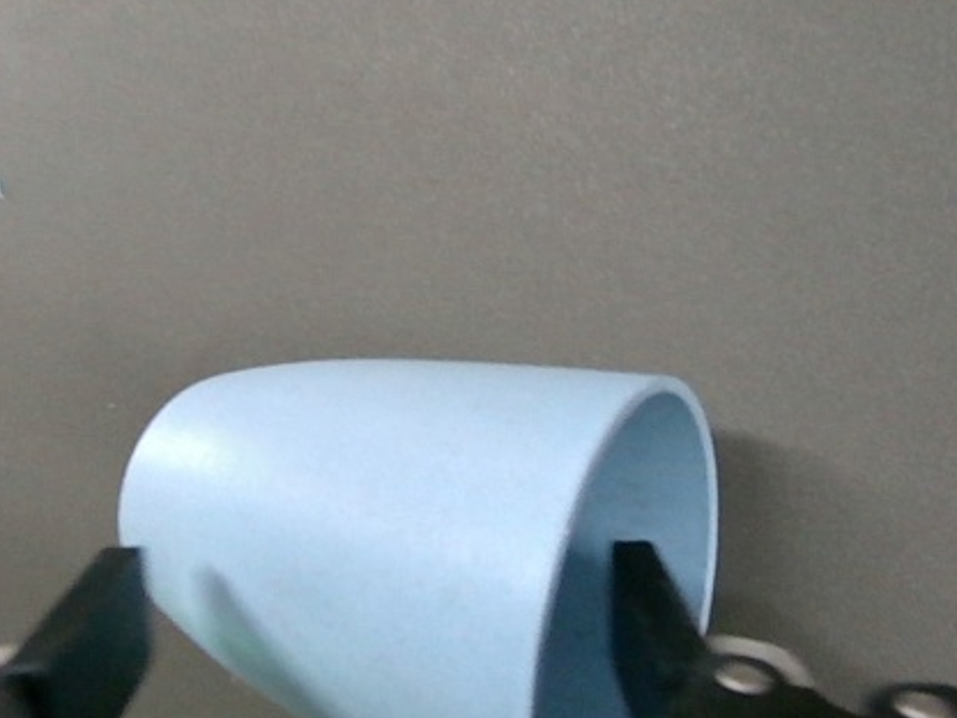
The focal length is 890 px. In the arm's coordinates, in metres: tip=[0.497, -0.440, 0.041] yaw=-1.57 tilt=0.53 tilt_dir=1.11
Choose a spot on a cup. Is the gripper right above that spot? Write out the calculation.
Cup: at (376, 537)
Where the gripper would land: (381, 609)
Offset right in the image ≈ 0.014 m
Offset up in the image ≈ 0.017 m
Image right, in the arm's axes = (cos(yaw), sin(yaw)) = (cos(-1.57), sin(-1.57)) = (0.001, -1.000)
Image up, in the arm's axes = (-sin(yaw), cos(yaw)) = (1.000, 0.001)
Move = offset right × image right + offset up × image up = 0.014 × (0.001, -1.000) + 0.017 × (1.000, 0.001) = (0.017, -0.014) m
New position = tip + move = (0.497, -0.440) + (0.017, -0.014) = (0.514, -0.454) m
Distance to move = √(0.017² + (-0.014)²) = 0.022 m
Lined up (within 0.02 m)? 0.022 ≥ 0.02, so no
